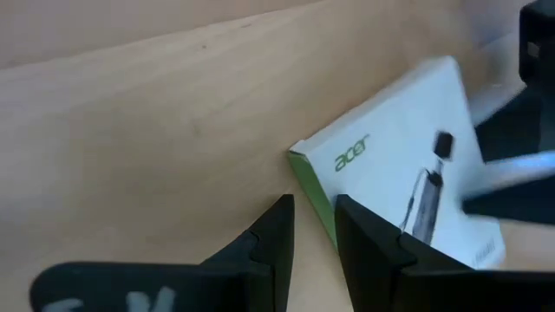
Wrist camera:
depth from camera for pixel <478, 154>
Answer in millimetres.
Around 138 mm.
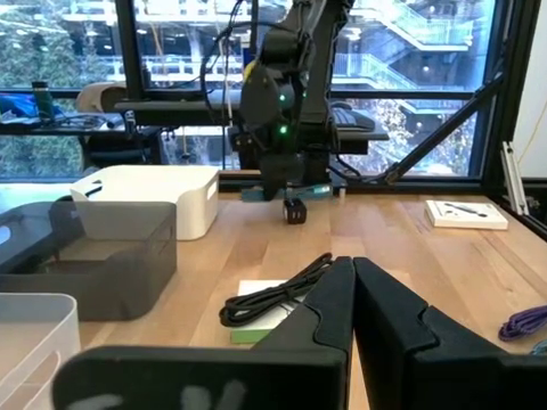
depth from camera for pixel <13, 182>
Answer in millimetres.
Around 3537 mm.
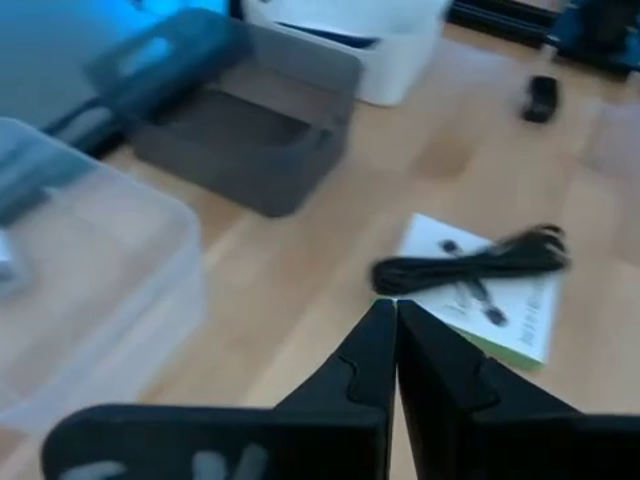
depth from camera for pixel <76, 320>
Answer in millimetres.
Around 300 mm.
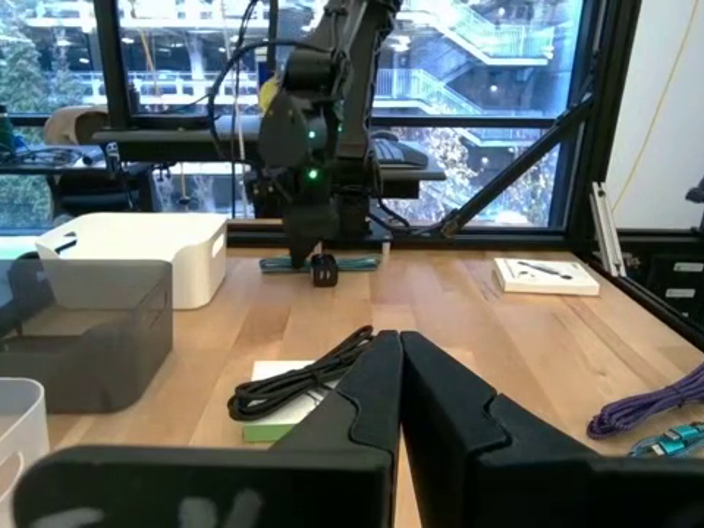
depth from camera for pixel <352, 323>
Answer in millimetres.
Around 521 mm.
